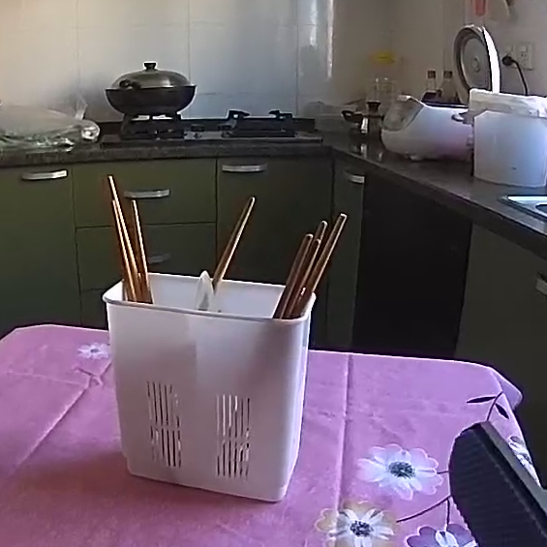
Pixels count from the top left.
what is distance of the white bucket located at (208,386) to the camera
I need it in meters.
0.410 m

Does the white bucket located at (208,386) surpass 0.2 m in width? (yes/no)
no

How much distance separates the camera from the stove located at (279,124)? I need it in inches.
84.9 in

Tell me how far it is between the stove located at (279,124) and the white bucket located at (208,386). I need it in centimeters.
187.8 cm

